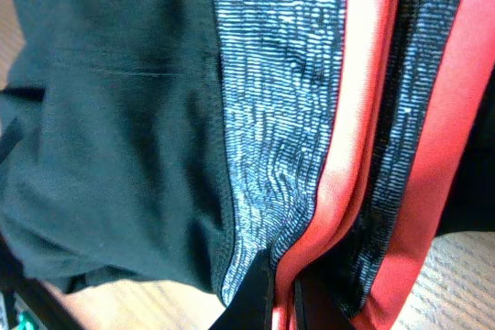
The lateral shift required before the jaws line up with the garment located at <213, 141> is 1 inch to the left.
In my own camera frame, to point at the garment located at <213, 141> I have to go up.
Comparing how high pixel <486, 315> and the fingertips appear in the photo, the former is lower.
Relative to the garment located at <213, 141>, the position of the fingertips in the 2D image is lower.
